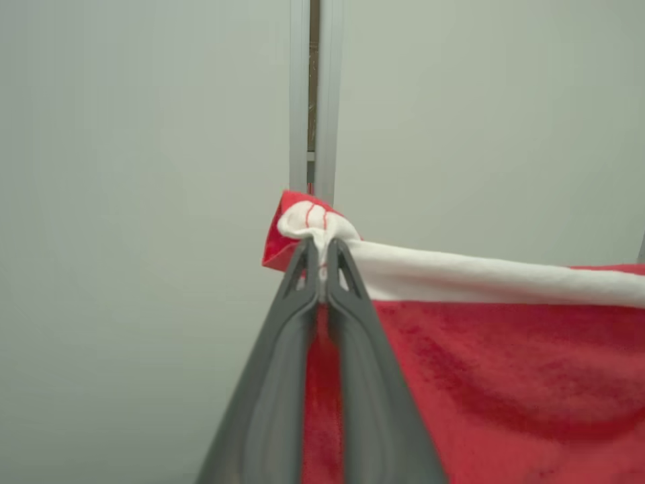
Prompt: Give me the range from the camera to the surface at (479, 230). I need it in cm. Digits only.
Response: 73.8

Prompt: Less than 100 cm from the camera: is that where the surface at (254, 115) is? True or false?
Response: True.

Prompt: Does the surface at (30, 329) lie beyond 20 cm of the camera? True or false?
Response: True.

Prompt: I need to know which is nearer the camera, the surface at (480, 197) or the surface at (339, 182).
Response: surface at (339, 182)

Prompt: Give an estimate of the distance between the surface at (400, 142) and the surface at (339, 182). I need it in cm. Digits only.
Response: 14.1

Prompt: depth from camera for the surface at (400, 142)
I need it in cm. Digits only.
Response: 61.7

